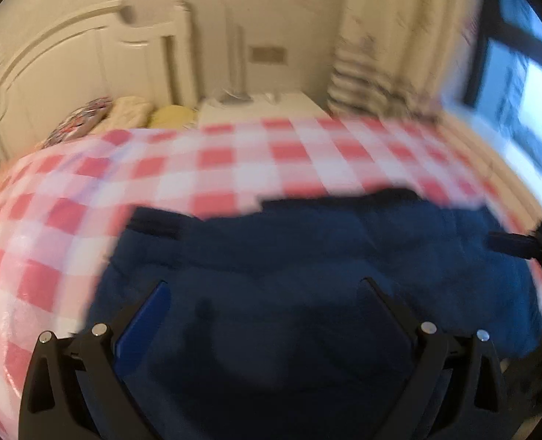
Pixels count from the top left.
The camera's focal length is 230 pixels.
<question>Estimate depth: the spot at (264, 108).</question>
<answer>Its depth is about 816 mm.</answer>
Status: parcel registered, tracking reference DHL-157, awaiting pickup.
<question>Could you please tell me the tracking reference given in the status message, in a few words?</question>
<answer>DHL-157</answer>
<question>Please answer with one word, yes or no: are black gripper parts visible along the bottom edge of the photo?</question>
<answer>Yes</answer>
<question>How far does the point at (74, 267) lie from the point of view of this shot?</question>
<answer>It's 182 mm away.</answer>
<question>How far is the red-and-white checked cloth at (227, 159) from the spot at (264, 108)?</question>
<answer>Around 604 mm, point to point.</answer>
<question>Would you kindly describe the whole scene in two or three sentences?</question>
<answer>A large piece of dark navy fabric lies on a red-and-white checked cloth that covers what looks like a bed. Black gripper parts reach in from the bottom and right edges. The background is blurred, with a pale curved headboard on the left and a light curtain near a window on the right.</answer>
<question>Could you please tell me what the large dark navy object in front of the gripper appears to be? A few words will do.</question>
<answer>A piece of dark navy fabric</answer>
<question>quick check: the red-and-white checked cloth at (227, 159) or the point at (314, 60) closer to cam?</question>
<answer>The red-and-white checked cloth at (227, 159), by the look of it.</answer>
